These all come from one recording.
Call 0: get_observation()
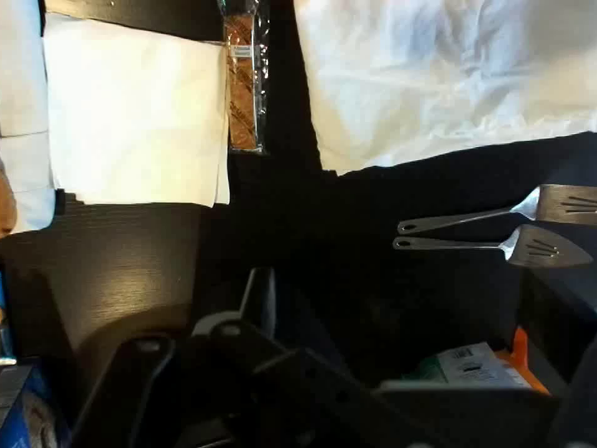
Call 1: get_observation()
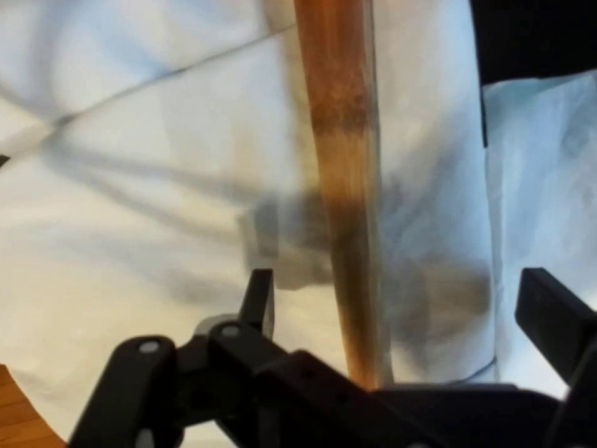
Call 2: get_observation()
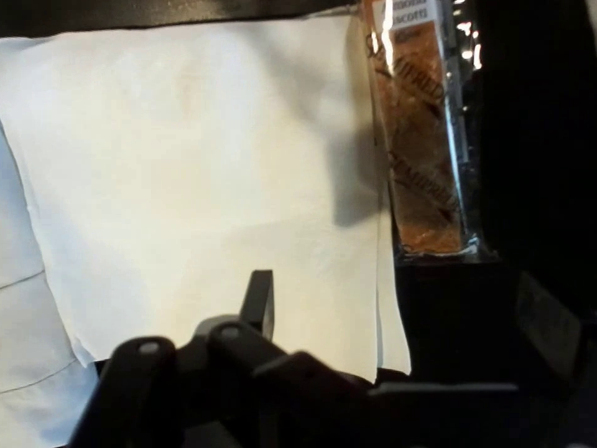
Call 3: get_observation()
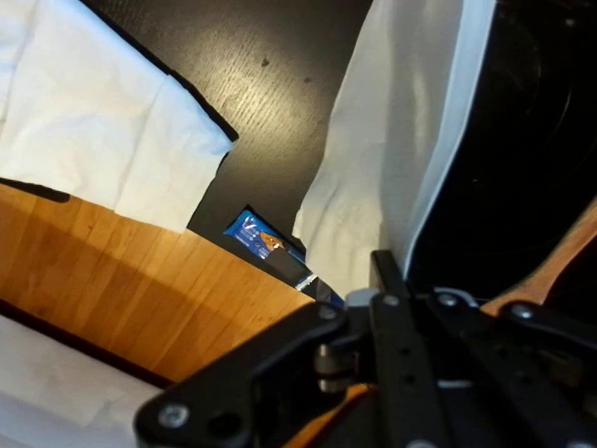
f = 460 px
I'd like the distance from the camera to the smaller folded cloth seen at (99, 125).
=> 53.8 cm.
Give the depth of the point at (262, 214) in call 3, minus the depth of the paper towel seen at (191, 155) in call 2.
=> 40.6 cm.
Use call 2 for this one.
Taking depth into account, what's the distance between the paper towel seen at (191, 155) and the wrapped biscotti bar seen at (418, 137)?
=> 9.8 cm.
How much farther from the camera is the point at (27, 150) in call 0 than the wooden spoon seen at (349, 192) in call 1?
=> 30.3 cm.
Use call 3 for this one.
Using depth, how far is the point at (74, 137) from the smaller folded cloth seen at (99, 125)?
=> 3.6 cm.
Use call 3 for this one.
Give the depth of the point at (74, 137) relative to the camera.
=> 54.7 cm.
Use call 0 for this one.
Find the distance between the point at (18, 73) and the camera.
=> 41.6 cm.
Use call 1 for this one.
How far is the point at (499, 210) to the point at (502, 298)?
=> 3.6 cm.
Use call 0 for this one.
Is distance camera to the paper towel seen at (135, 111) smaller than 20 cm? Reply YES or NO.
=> NO.
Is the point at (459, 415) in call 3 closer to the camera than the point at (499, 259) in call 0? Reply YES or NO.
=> YES.
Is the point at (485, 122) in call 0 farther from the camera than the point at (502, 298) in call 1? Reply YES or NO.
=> YES.
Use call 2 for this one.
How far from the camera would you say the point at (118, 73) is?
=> 19.1 cm.
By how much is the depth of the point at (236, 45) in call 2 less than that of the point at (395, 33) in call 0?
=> 27.2 cm.
